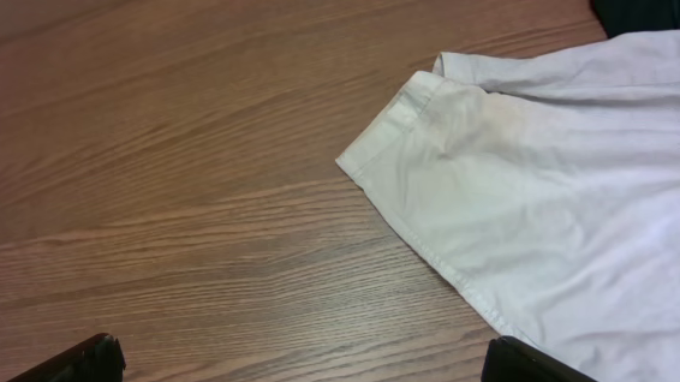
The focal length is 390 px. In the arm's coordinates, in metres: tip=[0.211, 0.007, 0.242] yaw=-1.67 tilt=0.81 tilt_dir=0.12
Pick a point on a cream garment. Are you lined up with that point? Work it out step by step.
Cream garment: pixel (524, 178)
Where the gripper would land if lowered straight down: (371, 360)
Error right in the picture ≈ 0.142 m
Error up in the picture ≈ 0.150 m
Picture right, in the arm's axes = (cos(yaw), sin(yaw)) = (cos(-1.67), sin(-1.67)) = (-0.099, -0.995)
Picture up, in the arm's axes = (-sin(yaw), cos(yaw)) = (0.995, -0.099)
Move = error right · picture right + error up · picture up = 0.142 · (-0.099, -0.995) + 0.150 · (0.995, -0.099) = (0.135, -0.156) m
Target = tip + move = (0.211, 0.007) + (0.135, -0.156) = (0.346, -0.149) m
Distance to move = √(0.135² + (-0.156)²) = 0.206 m
Lined up (within 0.02 m)? 0.206 ≥ 0.02, so no
